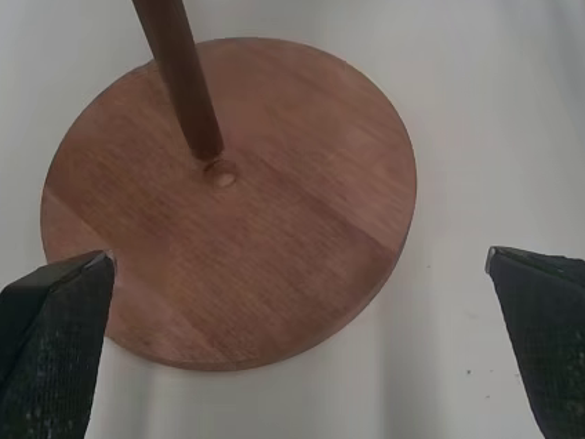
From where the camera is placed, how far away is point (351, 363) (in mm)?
175

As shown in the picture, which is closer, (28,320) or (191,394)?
(28,320)

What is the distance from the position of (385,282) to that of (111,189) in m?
0.105

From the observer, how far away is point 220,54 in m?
0.229

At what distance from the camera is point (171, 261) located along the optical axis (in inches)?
7.24

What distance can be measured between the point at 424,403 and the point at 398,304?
0.032 meters

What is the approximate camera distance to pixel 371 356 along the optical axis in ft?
0.574

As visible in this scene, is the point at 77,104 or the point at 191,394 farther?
the point at 77,104

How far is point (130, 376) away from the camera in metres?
0.178

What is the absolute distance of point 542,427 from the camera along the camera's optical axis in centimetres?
8.8

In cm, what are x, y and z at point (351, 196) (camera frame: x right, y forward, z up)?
(2.0, 19.0, 0.8)

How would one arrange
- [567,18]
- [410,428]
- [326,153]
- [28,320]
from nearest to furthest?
[28,320] < [410,428] < [326,153] < [567,18]

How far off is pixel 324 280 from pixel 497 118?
0.319 feet

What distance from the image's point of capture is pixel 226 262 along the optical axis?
7.16 inches

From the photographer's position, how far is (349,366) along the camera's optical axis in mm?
174

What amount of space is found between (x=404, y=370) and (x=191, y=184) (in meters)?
0.097

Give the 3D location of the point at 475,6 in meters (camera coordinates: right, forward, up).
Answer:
(0.080, 0.242, 0.094)

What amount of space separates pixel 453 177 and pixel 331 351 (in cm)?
7.8

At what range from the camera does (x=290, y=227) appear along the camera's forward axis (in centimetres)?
18.6

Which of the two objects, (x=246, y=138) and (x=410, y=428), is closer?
(x=410, y=428)

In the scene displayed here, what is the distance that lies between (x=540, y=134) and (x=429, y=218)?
0.056 m

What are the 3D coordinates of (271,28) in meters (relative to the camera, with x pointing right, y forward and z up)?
(-0.010, 0.248, 0.087)

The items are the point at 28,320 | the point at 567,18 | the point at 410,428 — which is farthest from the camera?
the point at 567,18
